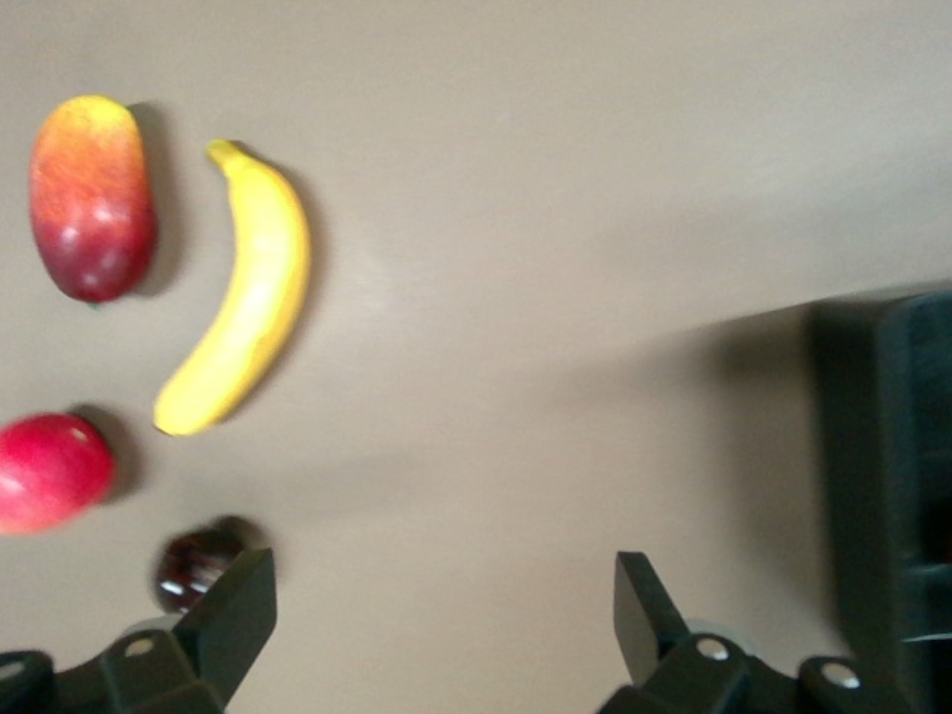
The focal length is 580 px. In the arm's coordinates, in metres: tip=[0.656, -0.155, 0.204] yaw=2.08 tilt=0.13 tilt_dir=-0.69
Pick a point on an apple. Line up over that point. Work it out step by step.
Apple: at (57, 464)
Spot straight below the gripper: (505, 415)
Error right in the image ≈ -0.277 m
Error up in the image ≈ -0.020 m
Image right, in the arm's axes = (cos(yaw), sin(yaw)) = (cos(2.08), sin(2.08)) = (-0.487, 0.873)
Image up, in the arm's axes = (-sin(yaw), cos(yaw)) = (-0.873, -0.487)
Move = error right · image right + error up · image up = -0.277 · (-0.487, 0.873) + (-0.020) · (-0.873, -0.487) = (0.152, -0.232) m
Goal = tip + move = (0.656, -0.155) + (0.152, -0.232) = (0.808, -0.387) m
Distance to move = √(0.152² + (-0.232)²) = 0.277 m
Already lined up (within 0.02 m)? 0.277 ≥ 0.02, so no
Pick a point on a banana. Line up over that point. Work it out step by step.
Banana: at (249, 330)
Spot straight below the gripper: (505, 415)
Error right in the image ≈ -0.149 m
Error up in the image ≈ 0.060 m
Image right, in the arm's axes = (cos(yaw), sin(yaw)) = (cos(2.08), sin(2.08)) = (-0.487, 0.873)
Image up, in the arm's axes = (-sin(yaw), cos(yaw)) = (-0.873, -0.487)
Move = error right · image right + error up · image up = -0.149 · (-0.487, 0.873) + 0.060 · (-0.873, -0.487) = (0.020, -0.159) m
Goal = tip + move = (0.656, -0.155) + (0.020, -0.159) = (0.676, -0.314) m
Distance to move = √(0.020² + (-0.159)²) = 0.160 m
Already lined up (within 0.02 m)? 0.160 ≥ 0.02, so no
